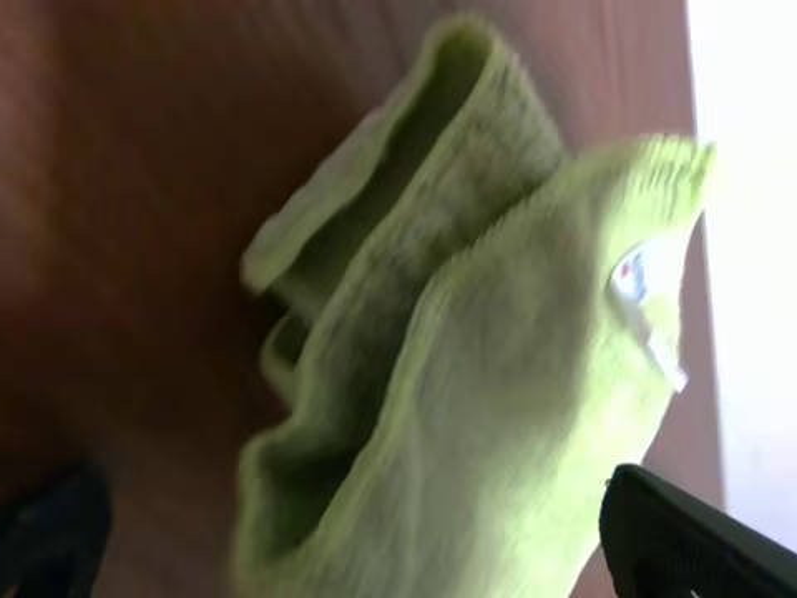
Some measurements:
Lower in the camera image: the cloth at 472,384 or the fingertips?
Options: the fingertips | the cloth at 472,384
the fingertips
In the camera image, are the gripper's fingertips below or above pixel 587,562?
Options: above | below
above
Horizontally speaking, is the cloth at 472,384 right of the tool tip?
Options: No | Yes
Yes
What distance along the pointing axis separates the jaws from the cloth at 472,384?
1.0 cm.
